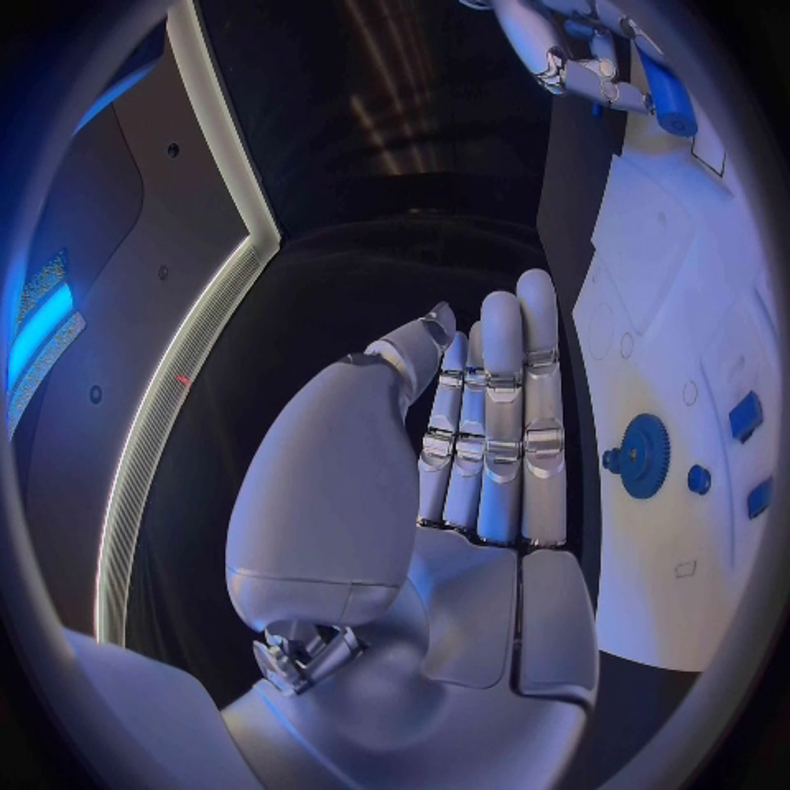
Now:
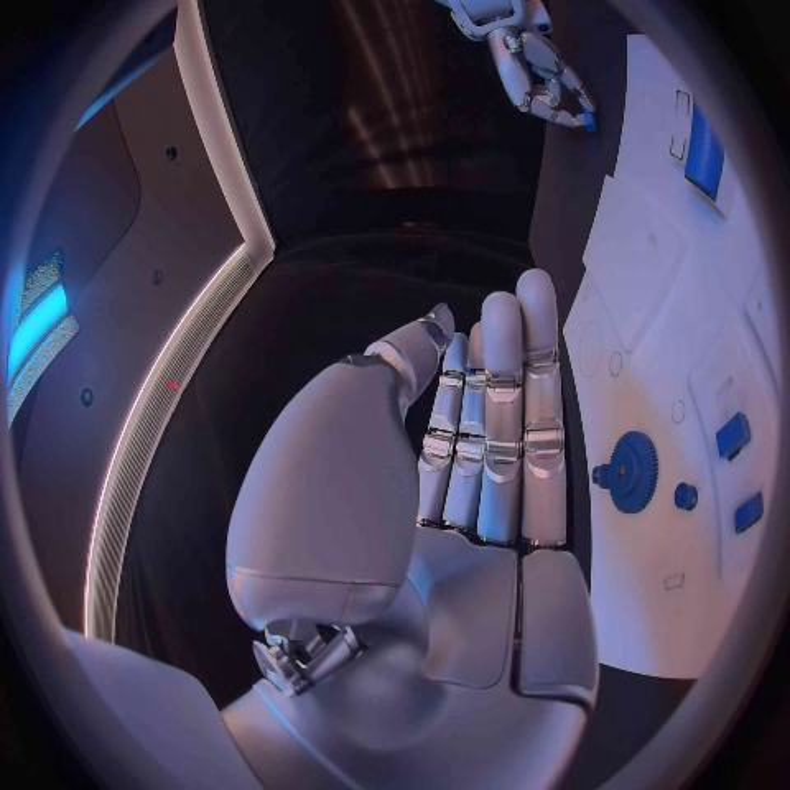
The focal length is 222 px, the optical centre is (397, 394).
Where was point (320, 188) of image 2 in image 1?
[324, 177]
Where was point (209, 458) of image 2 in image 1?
[219, 449]
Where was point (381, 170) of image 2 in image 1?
[385, 157]
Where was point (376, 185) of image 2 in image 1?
[380, 172]
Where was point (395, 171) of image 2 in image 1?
[400, 158]
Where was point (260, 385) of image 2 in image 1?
[268, 375]
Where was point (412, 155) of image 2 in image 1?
[416, 141]
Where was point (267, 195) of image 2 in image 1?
[271, 186]
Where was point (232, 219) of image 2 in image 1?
[237, 212]
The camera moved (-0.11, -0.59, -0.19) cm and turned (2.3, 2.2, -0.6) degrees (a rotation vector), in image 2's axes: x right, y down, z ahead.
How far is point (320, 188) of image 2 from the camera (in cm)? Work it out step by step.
Same point in image 1: (324, 177)
Lens distortion: too large to triangulate
Depth by eye ≈ 102.1 cm
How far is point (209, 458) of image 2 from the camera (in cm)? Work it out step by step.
Same point in image 1: (219, 449)
Lens distortion: too large to triangulate
Depth by eye ≈ 63.5 cm
